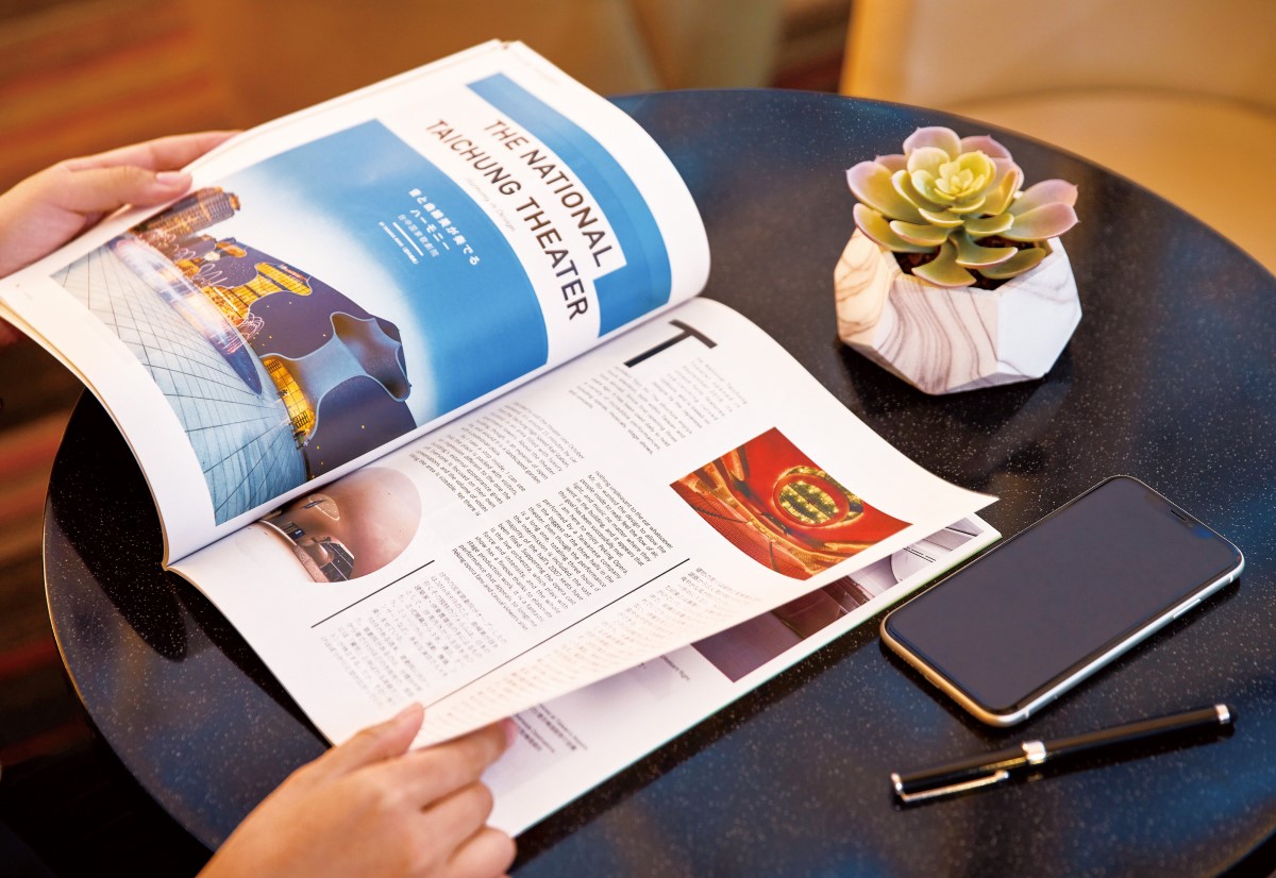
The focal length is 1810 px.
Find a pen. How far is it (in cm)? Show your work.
Position in the image: (1044, 753)
Opposite edges: (895, 789), (1230, 710)
Apparent size = √((1230 − 895)² + (789 − 710)²) = 344 px
Real size ≈ 13.2 cm
Distance = focal length × real size / apparent size = 1810 × 13.2 / 344 = 69.5 cm
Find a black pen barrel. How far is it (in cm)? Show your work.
Position in the image: (1141, 730)
Opposite edges: (1046, 749), (1230, 712)
Apparent size = √((1230 − 1046)² + (749 − 712)²) = 188 px
Real size ≈ 7.3 cm
Distance = focal length × real size / apparent size = 1810 × 7.3 / 188 = 70.3 cm
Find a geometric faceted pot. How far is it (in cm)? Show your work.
Position in the image: (953, 319)
Opposite edges: (838, 309), (1076, 326)
Apparent size = √((1076 − 838)² + (326 − 309)²) = 239 px
Real size ≈ 10.8 cm
Distance = focal length × real size / apparent size = 1810 × 10.8 / 239 = 81.8 cm
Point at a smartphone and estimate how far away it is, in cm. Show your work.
Position in the image: (1060, 598)
Opposite edges: (918, 668), (1211, 529)
Apparent size = √((1211 − 918)² + (668 − 529)²) = 324 px
Real size ≈ 13.2 cm
Distance = focal length × real size / apparent size = 1810 × 13.2 / 324 = 73.7 cm
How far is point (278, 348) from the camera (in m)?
0.78
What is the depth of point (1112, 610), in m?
0.73
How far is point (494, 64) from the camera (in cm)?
92.7
